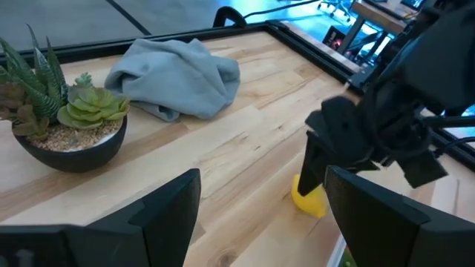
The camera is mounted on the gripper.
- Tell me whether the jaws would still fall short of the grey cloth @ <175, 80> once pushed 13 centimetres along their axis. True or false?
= True
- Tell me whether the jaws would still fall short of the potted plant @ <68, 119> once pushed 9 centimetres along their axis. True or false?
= True
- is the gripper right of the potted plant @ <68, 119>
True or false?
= True
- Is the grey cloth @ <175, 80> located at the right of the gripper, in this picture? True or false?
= False
